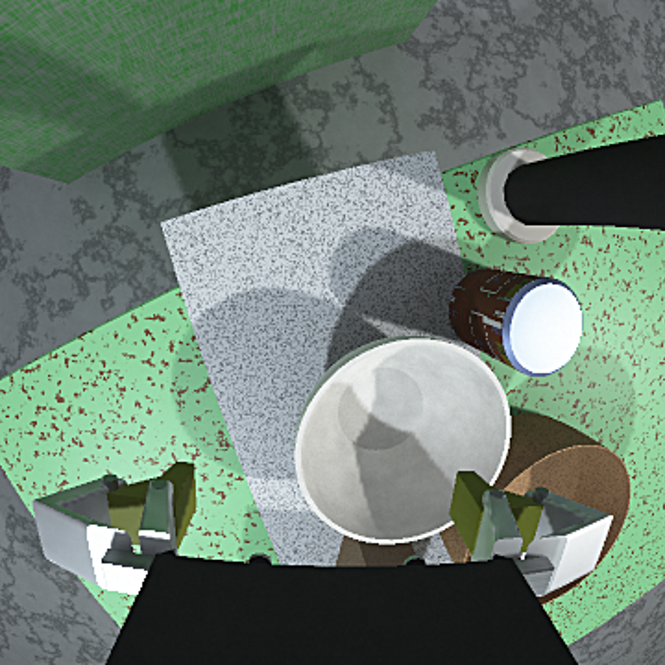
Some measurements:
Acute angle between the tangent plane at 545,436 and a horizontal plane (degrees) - 89 degrees
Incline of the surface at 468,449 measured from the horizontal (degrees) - 68 degrees
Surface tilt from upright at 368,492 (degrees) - 29 degrees
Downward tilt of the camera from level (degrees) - 76 degrees
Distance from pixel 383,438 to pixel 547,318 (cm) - 19 cm
